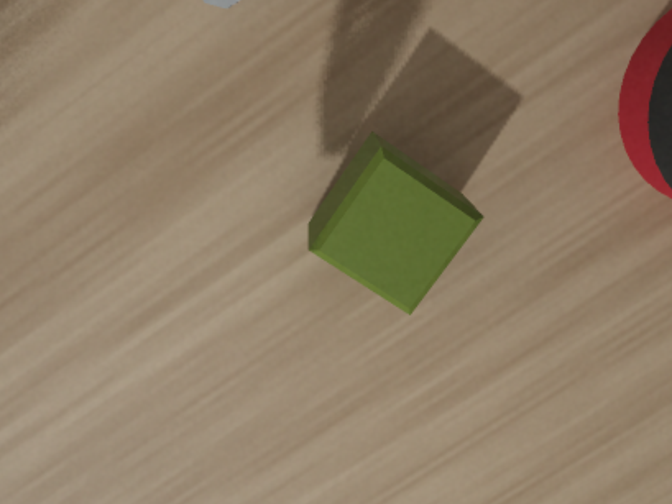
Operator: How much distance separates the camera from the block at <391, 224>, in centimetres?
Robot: 14cm
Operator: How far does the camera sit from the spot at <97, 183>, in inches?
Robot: 6in
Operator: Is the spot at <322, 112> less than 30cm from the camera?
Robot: Yep
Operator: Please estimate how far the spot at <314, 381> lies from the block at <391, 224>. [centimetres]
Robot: 5cm
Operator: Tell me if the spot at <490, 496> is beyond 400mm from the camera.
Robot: Nope
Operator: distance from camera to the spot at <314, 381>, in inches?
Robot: 7in
